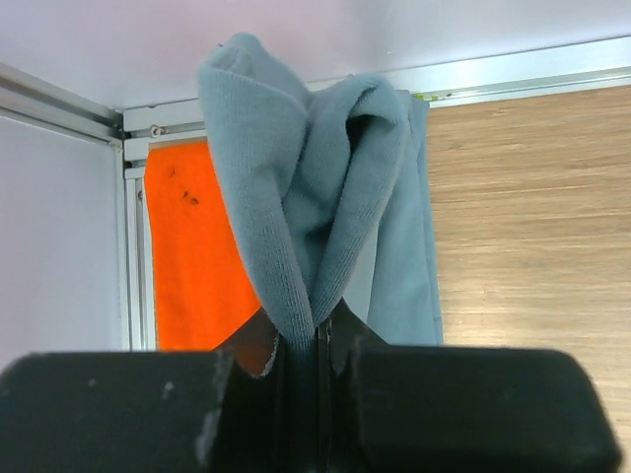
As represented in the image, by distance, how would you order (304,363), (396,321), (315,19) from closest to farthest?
(304,363)
(315,19)
(396,321)

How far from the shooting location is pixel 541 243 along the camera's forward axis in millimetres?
276

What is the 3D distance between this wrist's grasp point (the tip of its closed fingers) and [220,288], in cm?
19.0

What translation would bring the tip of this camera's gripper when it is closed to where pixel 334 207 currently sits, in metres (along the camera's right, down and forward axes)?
(0.008, -0.027, -0.040)

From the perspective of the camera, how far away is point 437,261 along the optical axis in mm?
294

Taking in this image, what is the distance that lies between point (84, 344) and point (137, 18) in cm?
29.6

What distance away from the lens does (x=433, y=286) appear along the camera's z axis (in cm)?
29.1

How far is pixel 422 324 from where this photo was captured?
280 mm

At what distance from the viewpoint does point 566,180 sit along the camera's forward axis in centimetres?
27.2

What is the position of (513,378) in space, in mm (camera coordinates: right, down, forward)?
(17, 12, 32)

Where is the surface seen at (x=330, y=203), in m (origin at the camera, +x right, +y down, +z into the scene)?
(0.004, -0.010, 0.108)

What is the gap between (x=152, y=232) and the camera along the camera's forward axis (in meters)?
0.336

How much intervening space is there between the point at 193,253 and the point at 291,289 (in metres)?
0.257

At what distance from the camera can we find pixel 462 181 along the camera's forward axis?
290 mm

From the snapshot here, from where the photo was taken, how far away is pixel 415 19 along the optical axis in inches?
9.43

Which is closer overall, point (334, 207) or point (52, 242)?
point (334, 207)

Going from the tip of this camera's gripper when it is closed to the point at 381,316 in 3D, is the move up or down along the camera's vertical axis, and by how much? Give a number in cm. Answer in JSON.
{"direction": "down", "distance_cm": 3.8}

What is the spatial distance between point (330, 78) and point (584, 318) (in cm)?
26.5

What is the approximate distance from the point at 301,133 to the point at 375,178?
2.4cm

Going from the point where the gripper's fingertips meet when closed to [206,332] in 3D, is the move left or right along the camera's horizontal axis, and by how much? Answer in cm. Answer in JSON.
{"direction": "left", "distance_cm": 8.8}

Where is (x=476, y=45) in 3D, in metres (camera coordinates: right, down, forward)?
(0.115, -0.138, 0.274)

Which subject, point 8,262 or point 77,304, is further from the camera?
point 77,304

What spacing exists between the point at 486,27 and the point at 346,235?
0.227m

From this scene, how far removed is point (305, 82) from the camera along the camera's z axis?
0.328 meters

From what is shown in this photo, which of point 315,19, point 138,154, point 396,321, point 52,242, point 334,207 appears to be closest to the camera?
point 334,207

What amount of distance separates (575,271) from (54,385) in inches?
12.38

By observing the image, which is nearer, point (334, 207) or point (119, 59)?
point (334, 207)
